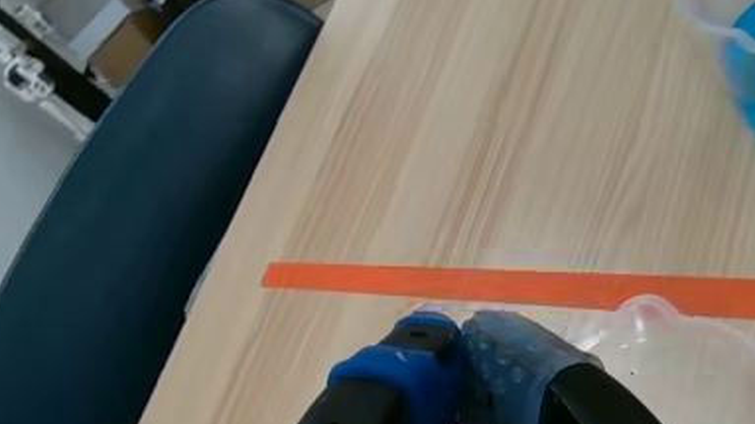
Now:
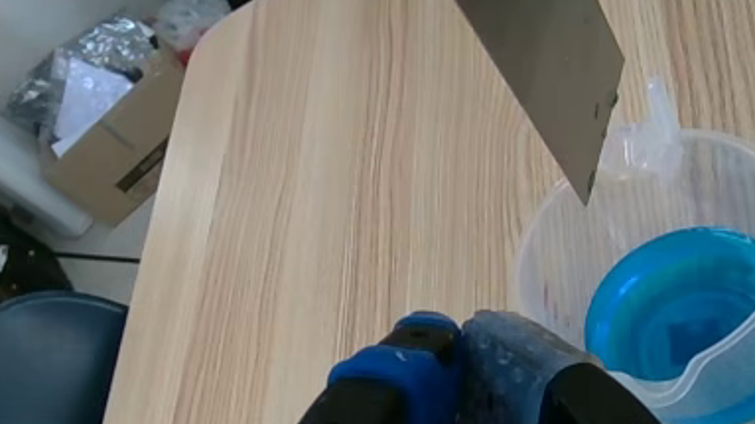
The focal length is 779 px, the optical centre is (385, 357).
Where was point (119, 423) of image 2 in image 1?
[298, 109]
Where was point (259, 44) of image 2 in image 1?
out of view
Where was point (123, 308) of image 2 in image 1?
[320, 18]
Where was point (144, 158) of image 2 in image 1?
out of view
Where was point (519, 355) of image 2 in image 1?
on the gripper
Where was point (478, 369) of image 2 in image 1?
on the gripper
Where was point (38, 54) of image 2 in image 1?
out of view
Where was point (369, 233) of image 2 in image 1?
out of view
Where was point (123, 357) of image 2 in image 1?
[312, 59]
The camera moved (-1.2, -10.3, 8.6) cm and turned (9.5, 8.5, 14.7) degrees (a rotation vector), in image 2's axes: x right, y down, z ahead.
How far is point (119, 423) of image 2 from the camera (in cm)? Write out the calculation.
In image 1: (298, 109)
Lens distortion: small
With the camera's turn undone = (298, 109) rotated by (-9.5, -8.5, -14.7) degrees = (140, 283)
Parallax in y = 283 - 423 = -140 px
Pixels from centre = 283 - 357 = -74 px
Depth = (focal length * move down - pixels from centre * move ahead) / parallax = (779 * (-10.3) - (-74) * 8.6) / (-140) = (-8023.7 - (-636.4)) / (-140) = -7387.3 / (-140) = 52.8 cm
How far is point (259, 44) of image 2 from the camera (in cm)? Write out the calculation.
In image 1: out of view, so can't triangulate
Depth by eye ~ 63.1 cm
